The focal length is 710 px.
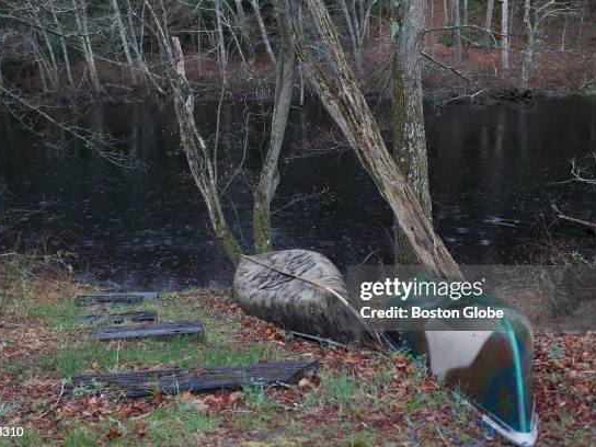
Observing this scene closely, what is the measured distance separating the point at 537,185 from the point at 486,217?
10.1 feet

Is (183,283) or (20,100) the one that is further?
(183,283)

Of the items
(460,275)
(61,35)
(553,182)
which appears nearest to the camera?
(460,275)

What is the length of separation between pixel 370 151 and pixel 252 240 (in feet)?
31.4

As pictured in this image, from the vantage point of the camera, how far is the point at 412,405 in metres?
5.41

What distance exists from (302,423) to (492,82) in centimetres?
2894

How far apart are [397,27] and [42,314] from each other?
21.3ft

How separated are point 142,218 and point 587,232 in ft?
39.0

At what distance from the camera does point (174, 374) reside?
6.02 metres

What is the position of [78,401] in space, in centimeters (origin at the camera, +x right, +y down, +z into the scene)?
(-171, 138, 553)

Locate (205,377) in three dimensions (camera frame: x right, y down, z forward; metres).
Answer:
(-0.77, 1.27, 5.90)

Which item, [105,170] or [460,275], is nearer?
[460,275]

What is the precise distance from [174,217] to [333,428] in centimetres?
1612

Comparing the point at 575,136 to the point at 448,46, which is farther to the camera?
the point at 448,46

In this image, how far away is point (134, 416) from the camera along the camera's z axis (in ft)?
17.2

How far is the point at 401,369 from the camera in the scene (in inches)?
249

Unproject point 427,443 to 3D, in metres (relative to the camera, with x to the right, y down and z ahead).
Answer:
(0.87, 1.47, 4.80)

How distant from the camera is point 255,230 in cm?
1398

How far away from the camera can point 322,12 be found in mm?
9616

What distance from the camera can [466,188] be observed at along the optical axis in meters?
21.5

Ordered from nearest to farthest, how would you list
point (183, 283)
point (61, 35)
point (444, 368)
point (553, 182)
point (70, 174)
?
point (444, 368)
point (61, 35)
point (183, 283)
point (553, 182)
point (70, 174)

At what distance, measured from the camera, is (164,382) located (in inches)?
226

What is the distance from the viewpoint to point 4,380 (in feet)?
20.4
